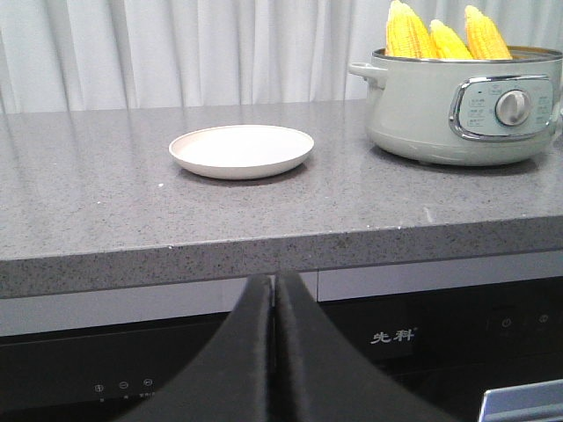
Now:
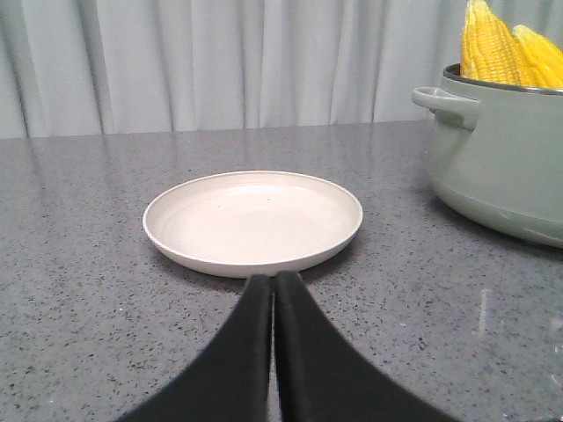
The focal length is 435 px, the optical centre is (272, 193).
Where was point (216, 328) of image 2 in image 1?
[217, 200]
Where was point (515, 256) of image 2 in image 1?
[410, 170]
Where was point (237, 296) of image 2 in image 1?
[229, 188]
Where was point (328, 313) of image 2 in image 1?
[284, 194]
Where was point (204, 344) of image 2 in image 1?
[210, 205]
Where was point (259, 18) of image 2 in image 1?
[251, 16]
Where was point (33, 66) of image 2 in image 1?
[75, 54]
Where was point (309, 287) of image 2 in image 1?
[275, 183]
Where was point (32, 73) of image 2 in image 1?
[74, 60]
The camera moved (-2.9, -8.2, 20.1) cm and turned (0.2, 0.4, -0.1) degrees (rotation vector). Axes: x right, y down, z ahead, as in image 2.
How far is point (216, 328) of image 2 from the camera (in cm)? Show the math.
Same point in image 1: (217, 200)
Lens distortion: small
Without the rotation = (217, 200) rotated by (-0.2, -0.4, 0.1) degrees = (214, 201)
Shift in y = 201 − 328 = -127 px
Pixels from centre = 201 − 193 = 8 px
Depth = (focal length × move down − pixels from centre × move ahead) / shift = (435 × (-8.2) − 8 × 20.1) / (-127) = (-3567 − 160.8) / (-127) = -3727.8 / (-127) = 29.4 cm
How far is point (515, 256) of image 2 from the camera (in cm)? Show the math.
Same point in image 1: (410, 170)
Lens distortion: small
Without the rotation = (410, 170) rotated by (-0.2, -0.4, 0.1) degrees = (407, 172)
Shift in x = 407 − 515 = -108 px
Pixels from centre = 407 − 272 = 135 px
Depth = (focal length × move right − pixels from centre × move ahead) / shift = (435 × (-2.9) − 135 × 20.1) / (-108) = (-1261.5 − 2713.5) / (-108) = -3975 / (-108) = 36.8 cm
